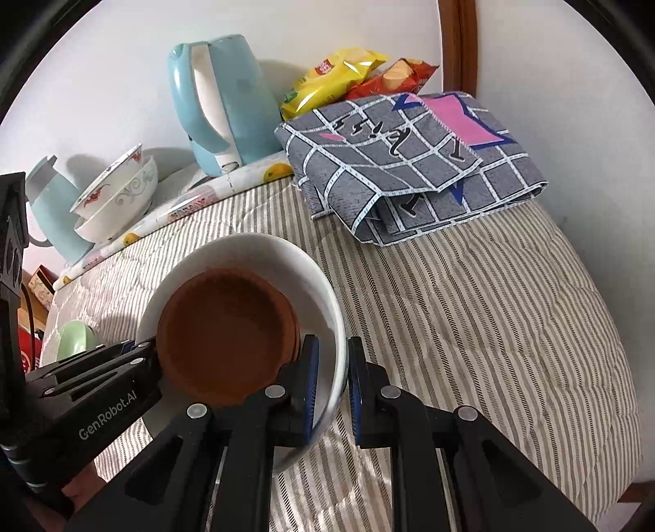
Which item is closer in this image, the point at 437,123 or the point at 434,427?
the point at 434,427

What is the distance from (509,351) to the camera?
150mm

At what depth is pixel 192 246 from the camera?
10.34 inches

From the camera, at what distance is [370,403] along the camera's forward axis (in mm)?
74

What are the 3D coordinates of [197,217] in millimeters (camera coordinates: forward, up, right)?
(290, 80, -176)

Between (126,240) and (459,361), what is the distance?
43.9cm

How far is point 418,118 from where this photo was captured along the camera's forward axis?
0.23m

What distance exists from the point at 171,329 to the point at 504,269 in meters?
0.25

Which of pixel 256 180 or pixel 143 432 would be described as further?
pixel 256 180

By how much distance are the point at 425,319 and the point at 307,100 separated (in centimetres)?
32.5

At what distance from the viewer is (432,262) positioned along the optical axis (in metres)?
0.20

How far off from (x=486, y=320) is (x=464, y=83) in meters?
0.49

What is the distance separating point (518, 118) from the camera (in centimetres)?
27.6

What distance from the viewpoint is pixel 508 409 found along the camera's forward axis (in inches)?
4.99

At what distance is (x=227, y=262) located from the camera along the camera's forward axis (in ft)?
0.44

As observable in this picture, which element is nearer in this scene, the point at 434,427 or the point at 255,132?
the point at 434,427

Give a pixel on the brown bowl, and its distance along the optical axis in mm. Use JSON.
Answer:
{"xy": [225, 339], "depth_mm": 118}

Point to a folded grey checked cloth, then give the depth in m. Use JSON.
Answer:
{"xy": [409, 163], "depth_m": 0.222}

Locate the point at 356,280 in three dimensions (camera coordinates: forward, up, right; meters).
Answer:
(0.203, -0.001, 0.020)
